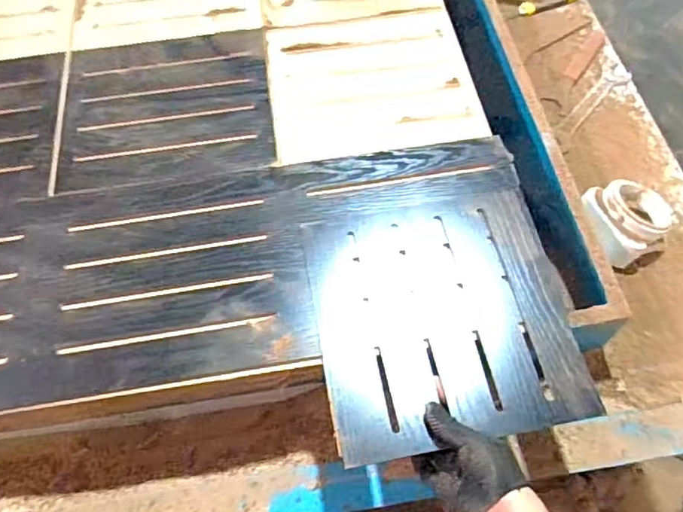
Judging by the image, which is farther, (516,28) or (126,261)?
(516,28)

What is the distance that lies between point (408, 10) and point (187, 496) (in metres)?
0.814

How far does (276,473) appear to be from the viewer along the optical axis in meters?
0.765

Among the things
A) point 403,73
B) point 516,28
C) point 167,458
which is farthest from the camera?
point 516,28

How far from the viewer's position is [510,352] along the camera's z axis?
67.6 cm

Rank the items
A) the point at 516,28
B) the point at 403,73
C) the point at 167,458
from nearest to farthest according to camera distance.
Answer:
the point at 167,458, the point at 403,73, the point at 516,28

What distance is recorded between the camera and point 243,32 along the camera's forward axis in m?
0.964

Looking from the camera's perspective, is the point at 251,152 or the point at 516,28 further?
the point at 516,28

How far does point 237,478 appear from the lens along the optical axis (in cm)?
76.8

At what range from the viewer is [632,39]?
2.263m

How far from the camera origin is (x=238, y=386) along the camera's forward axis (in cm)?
71.1

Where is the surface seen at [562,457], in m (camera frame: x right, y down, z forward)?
(0.283, 0.258, 0.749)

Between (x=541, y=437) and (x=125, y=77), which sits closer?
(x=541, y=437)

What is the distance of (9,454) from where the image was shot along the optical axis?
790 millimetres

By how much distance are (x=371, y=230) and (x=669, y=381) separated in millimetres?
484

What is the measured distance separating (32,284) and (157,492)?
312 mm

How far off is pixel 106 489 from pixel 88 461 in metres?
0.044

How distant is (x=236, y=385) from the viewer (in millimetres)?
711

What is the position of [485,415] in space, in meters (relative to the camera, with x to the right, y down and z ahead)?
(0.157, 0.174, 0.640)

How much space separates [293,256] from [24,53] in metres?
0.585

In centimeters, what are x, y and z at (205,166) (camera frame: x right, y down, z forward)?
(-19.2, -12.8, 83.8)

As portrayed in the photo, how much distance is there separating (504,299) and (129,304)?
0.464 m

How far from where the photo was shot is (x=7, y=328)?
2.379ft
